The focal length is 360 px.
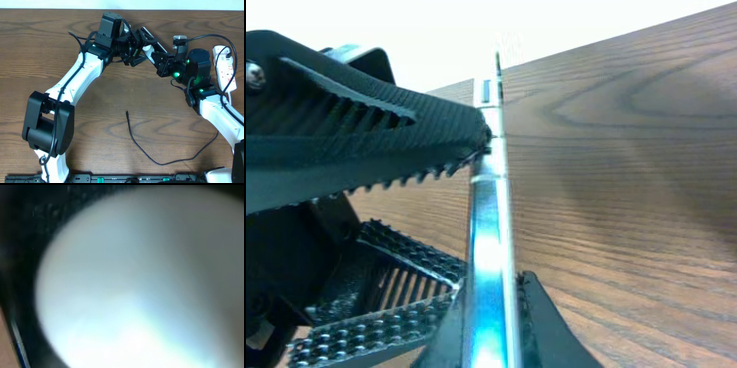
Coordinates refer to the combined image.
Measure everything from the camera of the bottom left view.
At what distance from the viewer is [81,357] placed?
8.8cm

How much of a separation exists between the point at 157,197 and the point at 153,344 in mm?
34

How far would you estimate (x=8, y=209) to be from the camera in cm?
8.0

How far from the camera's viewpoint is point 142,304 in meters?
0.080

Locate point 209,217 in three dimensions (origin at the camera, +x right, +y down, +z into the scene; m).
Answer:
(0.018, -0.012, 0.073)

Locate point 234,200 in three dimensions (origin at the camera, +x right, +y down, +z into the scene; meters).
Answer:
(0.023, -0.016, 0.071)

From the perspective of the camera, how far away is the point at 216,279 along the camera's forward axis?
7.6 centimetres

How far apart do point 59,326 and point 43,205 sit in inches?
1.10

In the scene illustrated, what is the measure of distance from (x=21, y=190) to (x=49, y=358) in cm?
4.0

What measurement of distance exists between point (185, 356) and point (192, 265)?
0.023 metres

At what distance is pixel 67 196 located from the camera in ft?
0.251

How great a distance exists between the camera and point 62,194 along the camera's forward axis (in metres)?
0.077

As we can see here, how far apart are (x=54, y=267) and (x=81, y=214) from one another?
0.044 ft

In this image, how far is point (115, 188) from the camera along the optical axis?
74 millimetres

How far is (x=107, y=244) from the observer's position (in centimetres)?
7.8

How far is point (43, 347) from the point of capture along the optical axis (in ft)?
0.293

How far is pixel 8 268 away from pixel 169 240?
3.7 cm

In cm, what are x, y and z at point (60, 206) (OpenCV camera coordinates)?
(-1.2, -1.5, 7.8)
